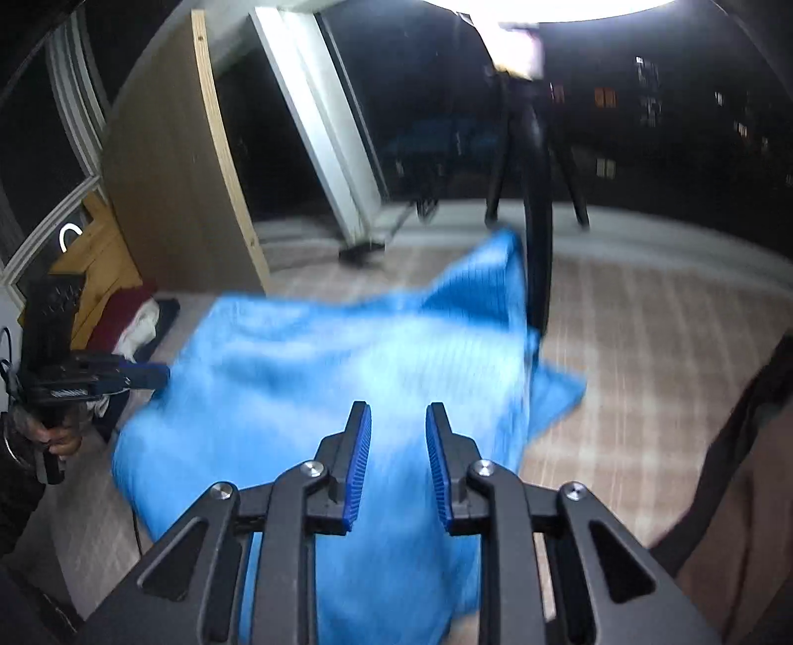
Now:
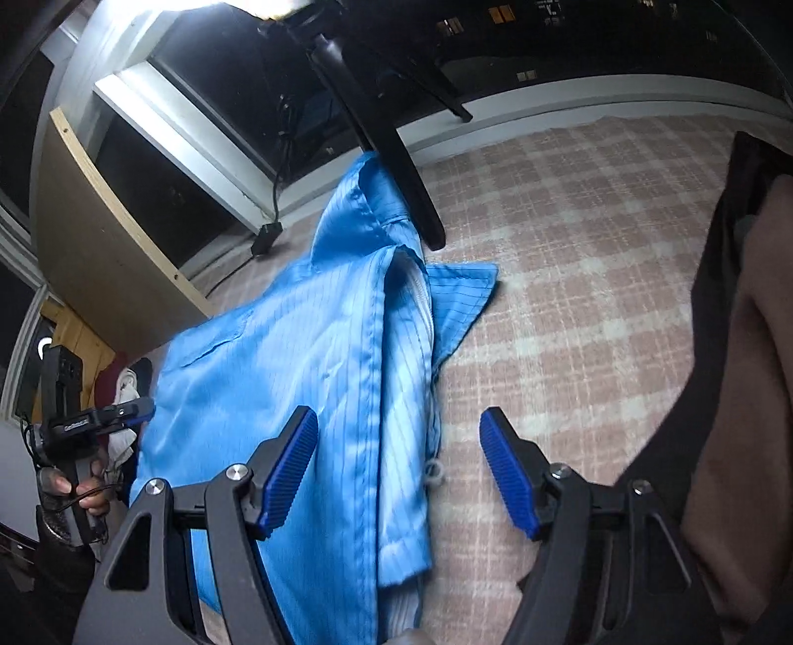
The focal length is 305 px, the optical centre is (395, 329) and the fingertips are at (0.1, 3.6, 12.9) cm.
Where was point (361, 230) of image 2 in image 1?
[487, 301]
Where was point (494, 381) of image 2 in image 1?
[557, 472]
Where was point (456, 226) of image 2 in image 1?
[555, 326]
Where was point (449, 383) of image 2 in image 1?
[523, 463]
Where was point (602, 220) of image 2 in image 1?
[666, 369]
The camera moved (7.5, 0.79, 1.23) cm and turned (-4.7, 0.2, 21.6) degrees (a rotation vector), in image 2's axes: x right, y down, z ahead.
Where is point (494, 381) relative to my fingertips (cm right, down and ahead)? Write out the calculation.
Match in image 1: (557, 472)
Lens distortion: too large to triangulate
Depth by eye ≈ 15.2 cm
Right of the camera ≈ 5.2 cm
Down from the camera ≈ 2.7 cm
Offset = (right, down, depth) - fingertips = (5.2, 2.7, 15.2) - (0.1, 3.6, 12.9) = (5.1, -0.9, 2.3) cm
Between the fingers? no
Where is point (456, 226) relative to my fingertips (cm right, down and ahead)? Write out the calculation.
Match in image 1: (555, 326)
Lens distortion: too large to triangulate
Depth by eye ≈ 21.7 cm
Right of the camera ≈ 4.6 cm
Down from the camera ≈ -7.8 cm
Offset = (right, down, depth) - fingertips = (4.6, -7.8, 21.7) - (0.1, 3.6, 12.9) = (4.5, -11.4, 8.8) cm
Between the fingers? no
